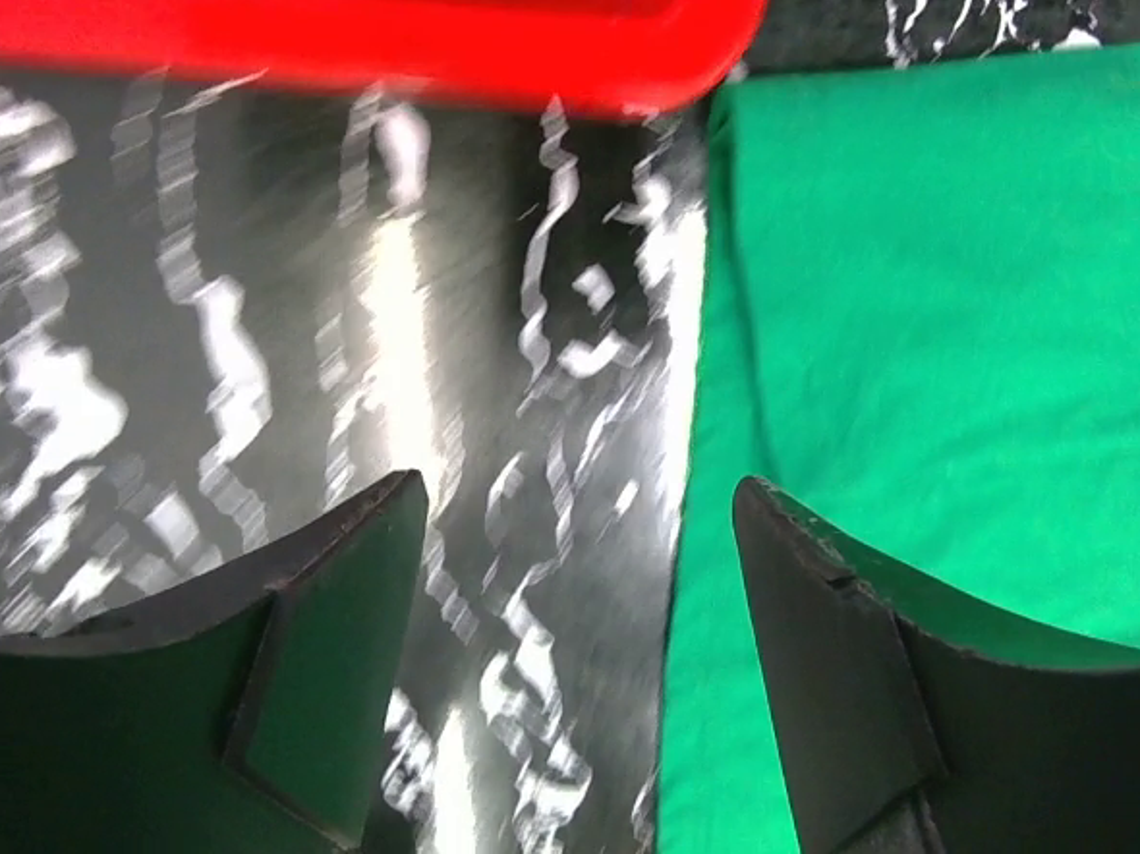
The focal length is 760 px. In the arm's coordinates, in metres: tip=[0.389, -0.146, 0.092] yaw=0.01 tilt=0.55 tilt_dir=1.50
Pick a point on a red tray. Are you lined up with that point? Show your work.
Red tray: at (174, 2)
Going straight down, the gripper lands at: (569, 378)
Error right in the image ~ -0.064 m
Error up in the image ~ 0.087 m
Image right, in the arm's axes = (cos(yaw), sin(yaw)) = (cos(0.01), sin(0.01)) = (1.000, 0.010)
Image up, in the arm's axes = (-sin(yaw), cos(yaw)) = (-0.010, 1.000)
Move = error right * image right + error up * image up = -0.064 * (1.000, 0.010) + 0.087 * (-0.010, 1.000) = (-0.065, 0.086) m
Target = tip + move = (0.389, -0.146) + (-0.065, 0.086) = (0.324, -0.060) m
Distance to move = sqrt((-0.065)**2 + 0.086**2) = 0.108 m
Lined up (within 0.02 m)? 0.108 >= 0.02, so no
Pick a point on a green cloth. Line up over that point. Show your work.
Green cloth: at (953, 317)
Going straight down, the gripper lands at: (569, 378)
Error right in the image ~ 0.111 m
Error up in the image ~ 0.020 m
Image right, in the arm's axes = (cos(yaw), sin(yaw)) = (cos(0.01), sin(0.01)) = (1.000, 0.010)
Image up, in the arm's axes = (-sin(yaw), cos(yaw)) = (-0.010, 1.000)
Move = error right * image right + error up * image up = 0.111 * (1.000, 0.010) + 0.020 * (-0.010, 1.000) = (0.111, 0.021) m
Target = tip + move = (0.389, -0.146) + (0.111, 0.021) = (0.500, -0.125) m
Distance to move = sqrt(0.111**2 + 0.021**2) = 0.113 m
Already lined up (within 0.02 m)? 0.113 >= 0.02, so no
